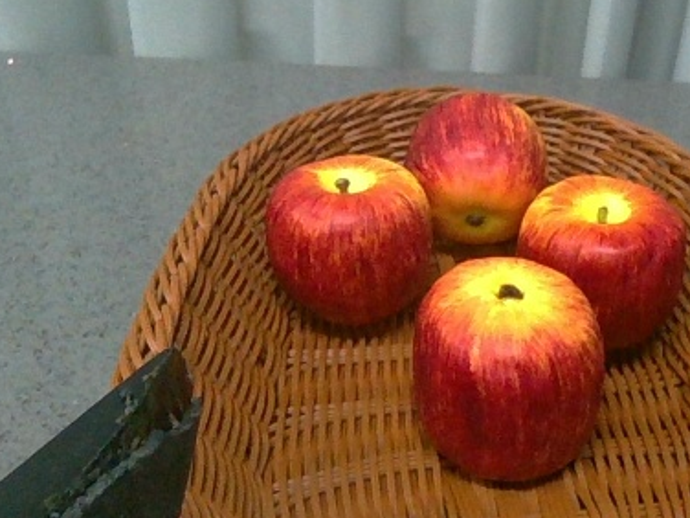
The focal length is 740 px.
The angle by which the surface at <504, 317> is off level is 4 degrees.
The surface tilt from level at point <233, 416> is 56 degrees.
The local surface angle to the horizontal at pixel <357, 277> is 90 degrees.
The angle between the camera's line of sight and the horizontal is 34 degrees.
